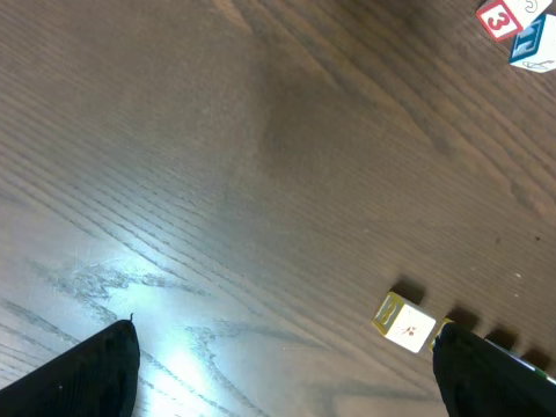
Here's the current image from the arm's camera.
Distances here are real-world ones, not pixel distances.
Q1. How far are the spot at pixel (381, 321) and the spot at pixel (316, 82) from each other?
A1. It's about 18.8 centimetres.

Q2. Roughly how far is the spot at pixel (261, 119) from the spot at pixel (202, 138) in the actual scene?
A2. Around 4.5 centimetres.

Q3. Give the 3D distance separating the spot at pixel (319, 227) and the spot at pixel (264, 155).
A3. My estimate is 6.9 centimetres.

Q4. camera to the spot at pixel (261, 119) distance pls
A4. Around 27.5 centimetres.

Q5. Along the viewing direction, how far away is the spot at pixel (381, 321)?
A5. It's roughly 29.0 centimetres from the lens.

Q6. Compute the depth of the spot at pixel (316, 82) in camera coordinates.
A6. The spot at pixel (316, 82) sits about 27.7 centimetres away.

